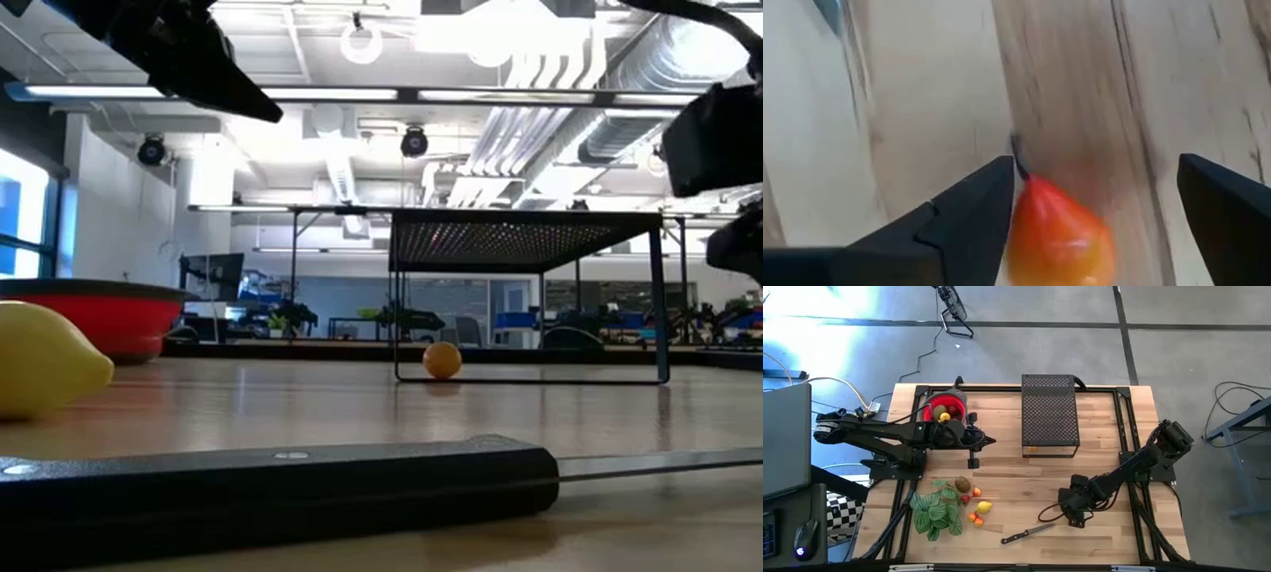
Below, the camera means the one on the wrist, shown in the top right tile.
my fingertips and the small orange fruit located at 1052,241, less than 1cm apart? Nope.
